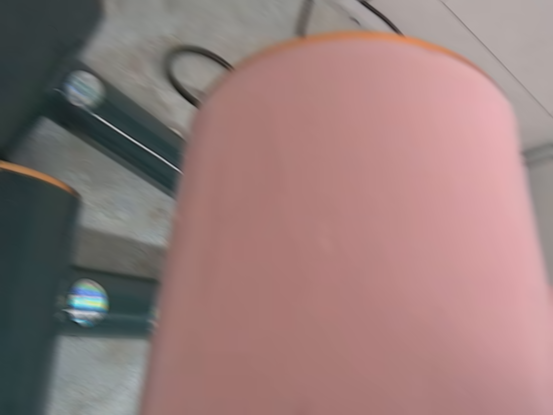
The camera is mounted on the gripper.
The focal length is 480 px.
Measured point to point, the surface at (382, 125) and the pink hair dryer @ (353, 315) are 3.1 cm apart.
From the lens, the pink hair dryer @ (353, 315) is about 6.9 cm away.
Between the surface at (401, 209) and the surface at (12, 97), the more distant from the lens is the surface at (12, 97).
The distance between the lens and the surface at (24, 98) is 24.0 cm.
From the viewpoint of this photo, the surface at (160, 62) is 35.1 cm away.
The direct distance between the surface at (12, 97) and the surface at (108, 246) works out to 9.5 cm.
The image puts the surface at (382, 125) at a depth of 7.9 cm.
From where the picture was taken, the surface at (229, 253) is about 7.9 cm away.
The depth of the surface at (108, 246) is 30.1 cm.
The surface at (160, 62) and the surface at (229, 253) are 29.8 cm apart.
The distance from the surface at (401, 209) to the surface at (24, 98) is 21.5 cm.
